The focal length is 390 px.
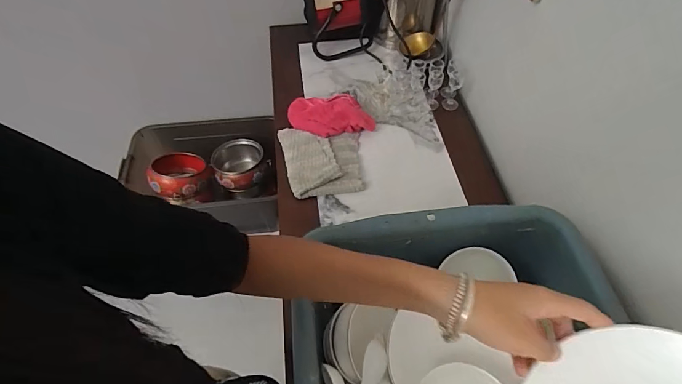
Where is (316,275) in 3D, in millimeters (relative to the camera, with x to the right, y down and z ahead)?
(-22, 77, 357)

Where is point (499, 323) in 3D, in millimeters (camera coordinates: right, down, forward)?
(119, 99, 291)

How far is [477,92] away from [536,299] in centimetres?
71.2

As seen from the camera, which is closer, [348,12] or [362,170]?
[362,170]

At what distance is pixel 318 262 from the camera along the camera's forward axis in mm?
350

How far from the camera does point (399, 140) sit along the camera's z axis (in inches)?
32.47

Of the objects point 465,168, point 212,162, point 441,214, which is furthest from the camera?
point 212,162

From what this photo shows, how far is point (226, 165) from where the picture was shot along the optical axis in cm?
132.0

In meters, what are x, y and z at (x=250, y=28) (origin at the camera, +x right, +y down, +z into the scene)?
(-0.257, -0.463, 1.098)

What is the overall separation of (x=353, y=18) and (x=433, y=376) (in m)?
0.83

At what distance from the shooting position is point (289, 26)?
1060 millimetres

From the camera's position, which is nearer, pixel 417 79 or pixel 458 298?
pixel 458 298

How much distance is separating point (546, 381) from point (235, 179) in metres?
1.06

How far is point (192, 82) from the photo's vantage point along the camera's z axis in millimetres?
1244

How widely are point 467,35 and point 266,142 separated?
2.470ft

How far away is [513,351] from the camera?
11.37 inches

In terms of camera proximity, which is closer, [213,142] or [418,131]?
[418,131]

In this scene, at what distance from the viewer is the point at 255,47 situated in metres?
1.15

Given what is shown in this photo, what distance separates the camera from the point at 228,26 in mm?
1111

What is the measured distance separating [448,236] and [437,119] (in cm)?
41.3

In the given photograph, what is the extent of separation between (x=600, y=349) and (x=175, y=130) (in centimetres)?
130.5

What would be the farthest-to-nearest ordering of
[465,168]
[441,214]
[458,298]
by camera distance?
[465,168] > [441,214] > [458,298]

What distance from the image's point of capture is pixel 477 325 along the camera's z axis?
0.29 m
